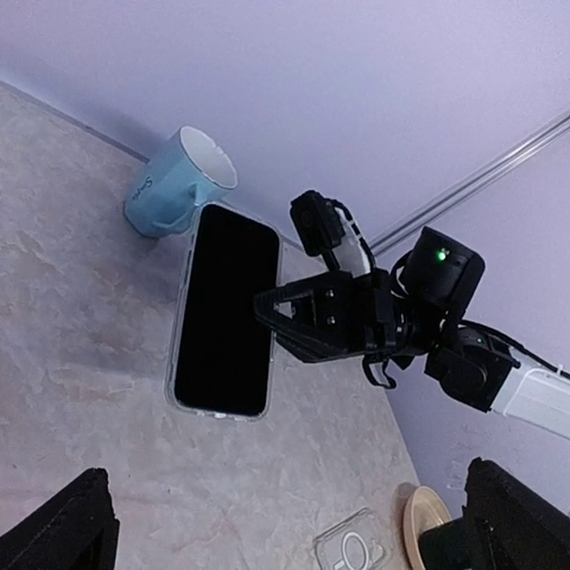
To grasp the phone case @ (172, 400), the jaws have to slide left.
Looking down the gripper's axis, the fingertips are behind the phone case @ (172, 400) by 5.0 inches.
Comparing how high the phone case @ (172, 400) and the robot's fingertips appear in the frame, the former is higher.
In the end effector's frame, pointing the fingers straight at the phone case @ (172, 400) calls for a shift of 2.7 inches left and 3.3 inches down.
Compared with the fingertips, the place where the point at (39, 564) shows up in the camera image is lower.
